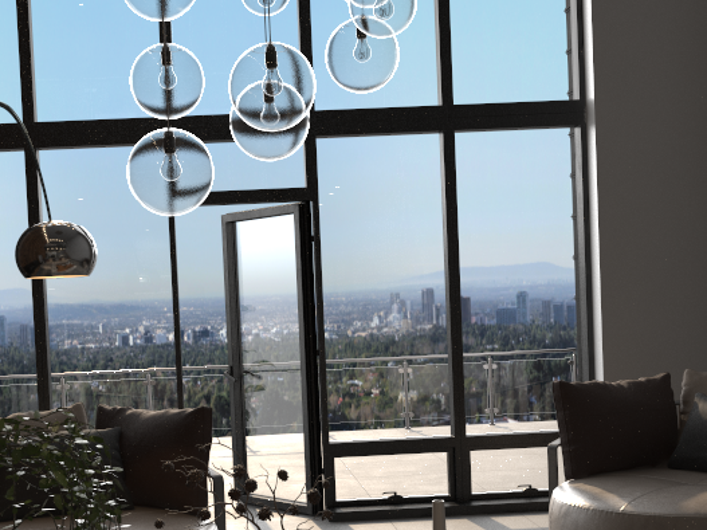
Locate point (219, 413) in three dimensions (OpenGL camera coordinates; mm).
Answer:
(-1367, -1518, -11825)

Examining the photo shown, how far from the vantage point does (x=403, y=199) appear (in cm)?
746

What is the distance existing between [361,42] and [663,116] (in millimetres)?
4072

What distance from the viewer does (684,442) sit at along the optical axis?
19.8 feet

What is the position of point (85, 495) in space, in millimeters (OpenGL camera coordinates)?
(-308, -265, -1316)

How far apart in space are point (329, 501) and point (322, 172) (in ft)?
6.72

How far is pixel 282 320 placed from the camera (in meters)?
7.56

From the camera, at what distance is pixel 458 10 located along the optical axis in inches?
297

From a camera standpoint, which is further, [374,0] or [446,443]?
[446,443]

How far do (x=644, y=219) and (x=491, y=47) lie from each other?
4.67 ft

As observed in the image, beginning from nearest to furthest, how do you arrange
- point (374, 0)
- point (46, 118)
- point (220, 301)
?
1. point (374, 0)
2. point (46, 118)
3. point (220, 301)

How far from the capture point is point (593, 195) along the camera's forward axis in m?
7.39

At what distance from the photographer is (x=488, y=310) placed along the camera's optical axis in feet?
24.6

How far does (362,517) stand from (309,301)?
1376 millimetres

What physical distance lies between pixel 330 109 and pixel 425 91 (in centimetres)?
61

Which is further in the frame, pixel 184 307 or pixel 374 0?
pixel 184 307

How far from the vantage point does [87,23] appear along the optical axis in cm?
726

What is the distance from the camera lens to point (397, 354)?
741cm

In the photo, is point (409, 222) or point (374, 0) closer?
point (374, 0)

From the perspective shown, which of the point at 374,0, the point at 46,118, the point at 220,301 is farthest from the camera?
the point at 220,301

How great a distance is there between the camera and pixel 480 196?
751cm

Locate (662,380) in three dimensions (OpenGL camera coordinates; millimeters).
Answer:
(1624, -618, -6340)

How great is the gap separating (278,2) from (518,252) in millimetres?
4013
